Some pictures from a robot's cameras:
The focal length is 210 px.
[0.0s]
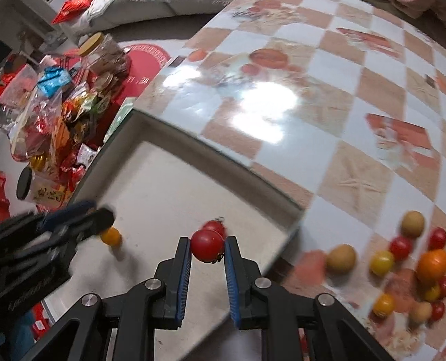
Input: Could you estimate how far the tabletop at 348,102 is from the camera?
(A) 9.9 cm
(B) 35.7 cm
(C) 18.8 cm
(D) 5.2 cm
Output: C
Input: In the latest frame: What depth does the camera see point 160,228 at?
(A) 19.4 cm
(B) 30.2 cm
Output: A
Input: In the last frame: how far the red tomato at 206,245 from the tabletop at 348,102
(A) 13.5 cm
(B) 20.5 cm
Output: B
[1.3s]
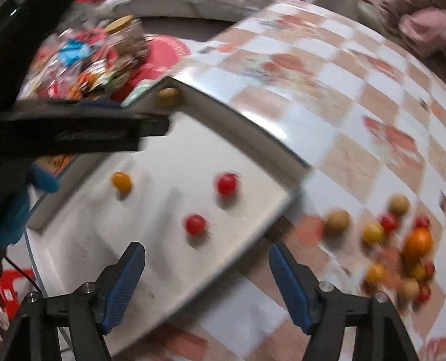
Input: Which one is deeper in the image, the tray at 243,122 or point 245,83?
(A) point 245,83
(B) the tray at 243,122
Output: A
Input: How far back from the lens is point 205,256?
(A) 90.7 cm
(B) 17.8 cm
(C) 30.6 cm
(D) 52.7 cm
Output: B
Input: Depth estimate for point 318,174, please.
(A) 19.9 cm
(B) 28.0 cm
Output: A
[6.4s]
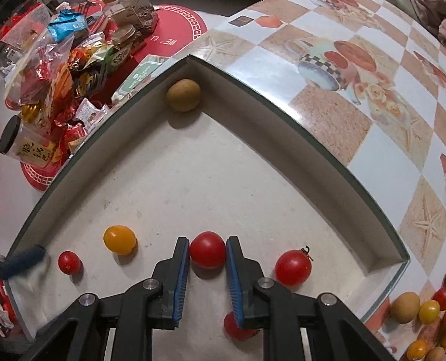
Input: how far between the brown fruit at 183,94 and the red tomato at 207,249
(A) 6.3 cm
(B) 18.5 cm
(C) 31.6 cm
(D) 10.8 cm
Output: D
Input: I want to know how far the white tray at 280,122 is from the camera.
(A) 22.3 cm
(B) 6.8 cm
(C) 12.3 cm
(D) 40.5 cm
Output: C
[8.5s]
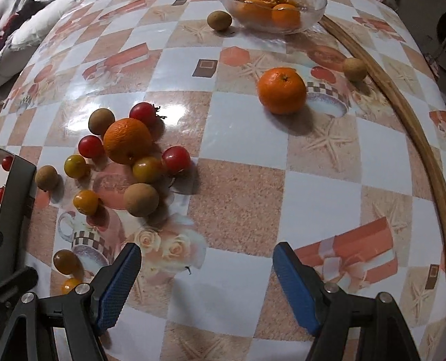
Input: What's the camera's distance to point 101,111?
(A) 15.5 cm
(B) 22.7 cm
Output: A
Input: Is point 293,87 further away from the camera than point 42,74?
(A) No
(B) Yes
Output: A
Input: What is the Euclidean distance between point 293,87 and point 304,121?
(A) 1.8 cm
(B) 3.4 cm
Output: B
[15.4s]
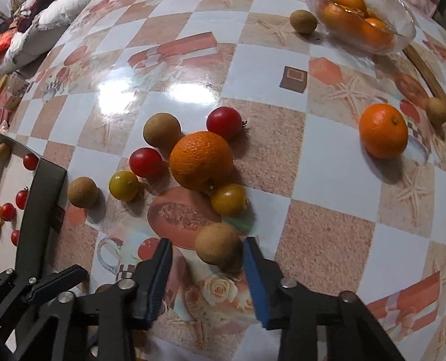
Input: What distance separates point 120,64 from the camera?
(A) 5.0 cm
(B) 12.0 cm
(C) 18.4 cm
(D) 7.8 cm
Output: C
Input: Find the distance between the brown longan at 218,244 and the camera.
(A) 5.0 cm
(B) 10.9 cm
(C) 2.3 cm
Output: B
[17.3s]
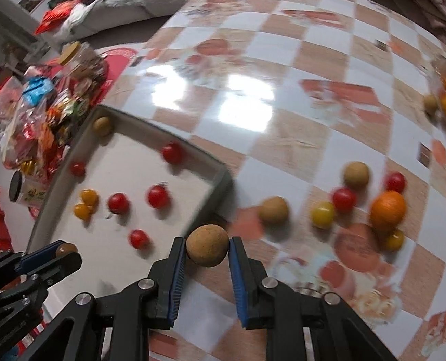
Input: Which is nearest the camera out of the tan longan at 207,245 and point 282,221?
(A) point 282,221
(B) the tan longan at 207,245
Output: B
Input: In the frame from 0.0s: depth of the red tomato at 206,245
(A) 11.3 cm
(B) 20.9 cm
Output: A
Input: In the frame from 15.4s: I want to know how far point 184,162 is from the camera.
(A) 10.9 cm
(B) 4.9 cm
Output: A
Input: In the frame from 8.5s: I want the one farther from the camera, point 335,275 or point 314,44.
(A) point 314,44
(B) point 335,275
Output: A
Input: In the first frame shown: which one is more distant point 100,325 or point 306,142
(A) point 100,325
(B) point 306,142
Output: B
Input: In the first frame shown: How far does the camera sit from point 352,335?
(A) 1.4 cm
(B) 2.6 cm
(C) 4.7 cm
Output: C
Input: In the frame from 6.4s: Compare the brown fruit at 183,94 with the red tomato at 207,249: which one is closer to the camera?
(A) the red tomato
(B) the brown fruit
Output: A
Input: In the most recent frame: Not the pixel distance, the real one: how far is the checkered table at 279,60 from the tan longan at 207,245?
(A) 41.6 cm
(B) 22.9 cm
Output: B
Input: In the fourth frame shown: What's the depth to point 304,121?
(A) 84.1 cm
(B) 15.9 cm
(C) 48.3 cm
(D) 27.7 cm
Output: B
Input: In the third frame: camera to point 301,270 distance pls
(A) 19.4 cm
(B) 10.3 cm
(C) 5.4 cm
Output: B
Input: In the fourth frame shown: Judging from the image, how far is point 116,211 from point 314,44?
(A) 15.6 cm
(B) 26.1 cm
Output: B
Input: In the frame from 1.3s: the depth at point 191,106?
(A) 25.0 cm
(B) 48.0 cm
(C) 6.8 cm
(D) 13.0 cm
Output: A
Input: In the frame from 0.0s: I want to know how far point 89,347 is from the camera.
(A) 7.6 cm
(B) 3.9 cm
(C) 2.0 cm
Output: B
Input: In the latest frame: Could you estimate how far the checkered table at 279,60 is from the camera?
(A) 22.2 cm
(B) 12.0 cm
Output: A
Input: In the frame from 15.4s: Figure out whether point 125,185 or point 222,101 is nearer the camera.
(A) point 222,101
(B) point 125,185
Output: B
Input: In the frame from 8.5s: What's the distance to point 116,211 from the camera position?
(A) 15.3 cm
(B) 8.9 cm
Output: A
